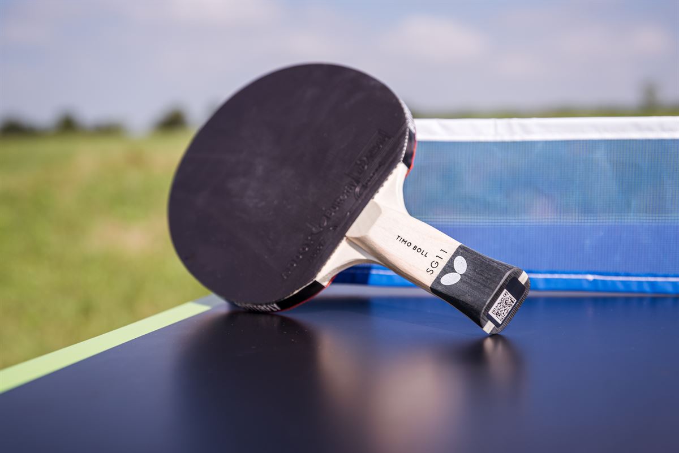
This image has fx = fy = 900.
Jaw opening for the paddle handle at 442,266 in millimeters? Digits only.

30

The paddle handle at 442,266 length in millimeters? Digits only.

99

narrower than 200mm, the table tennis paddle at 318,200? Reply YES or NO.

YES

Tell me the distance between the camera and the table tennis paddle at 318,200. Give it in millimeters. Digits only.

535

How far is the table tennis paddle at 318,200 located from the paddle handle at 442,266 in millimeters? Digits only.

90

